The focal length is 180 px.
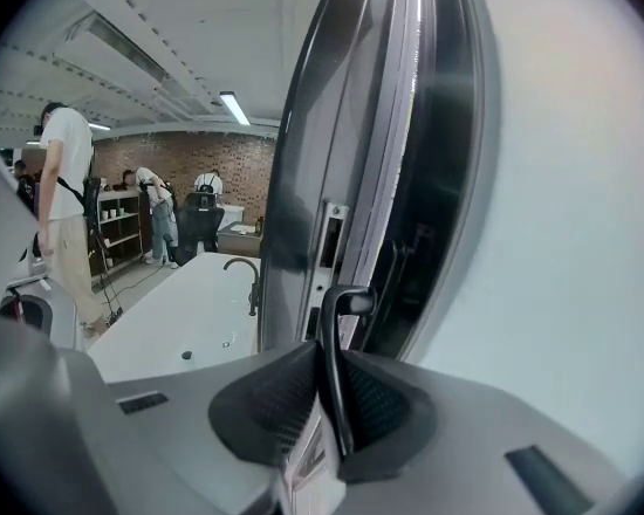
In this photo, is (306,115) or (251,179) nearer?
(306,115)

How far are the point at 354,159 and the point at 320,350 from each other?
0.142 metres

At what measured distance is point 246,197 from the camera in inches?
174.51

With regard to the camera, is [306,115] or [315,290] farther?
[315,290]

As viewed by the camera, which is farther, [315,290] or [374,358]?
[315,290]

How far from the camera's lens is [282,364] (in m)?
0.075

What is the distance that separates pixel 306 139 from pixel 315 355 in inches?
5.85

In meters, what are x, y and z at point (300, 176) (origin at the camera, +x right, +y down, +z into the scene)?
(-0.017, -0.062, 0.125)

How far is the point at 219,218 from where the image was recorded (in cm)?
185.9

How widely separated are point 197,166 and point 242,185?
150.5 cm

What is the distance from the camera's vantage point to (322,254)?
0.482 feet

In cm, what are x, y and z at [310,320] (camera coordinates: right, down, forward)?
(-1.1, 6.0, 16.2)

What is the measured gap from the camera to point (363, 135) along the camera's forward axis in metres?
0.125

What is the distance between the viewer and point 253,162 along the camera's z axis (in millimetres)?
4110

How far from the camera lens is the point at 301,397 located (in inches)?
3.25

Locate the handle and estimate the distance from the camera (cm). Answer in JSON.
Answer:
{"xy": [347, 304], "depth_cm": 12.0}

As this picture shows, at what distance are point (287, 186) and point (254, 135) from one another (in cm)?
515.7

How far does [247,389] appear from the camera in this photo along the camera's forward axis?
0.185 ft
